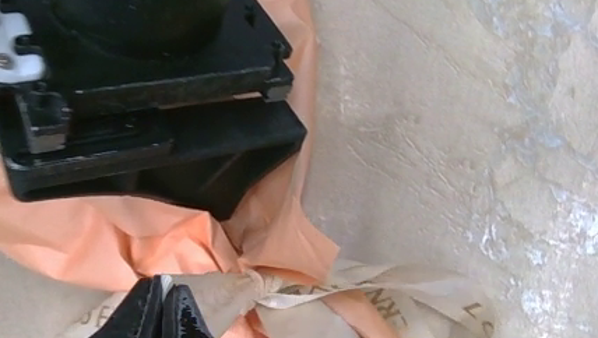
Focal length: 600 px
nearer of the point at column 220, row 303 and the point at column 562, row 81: point at column 220, row 303
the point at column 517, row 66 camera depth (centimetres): 32.3
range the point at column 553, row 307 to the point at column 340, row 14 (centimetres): 17.7
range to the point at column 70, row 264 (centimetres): 24.9
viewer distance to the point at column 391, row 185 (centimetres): 31.0
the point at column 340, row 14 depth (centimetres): 32.9
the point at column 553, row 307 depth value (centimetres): 29.8
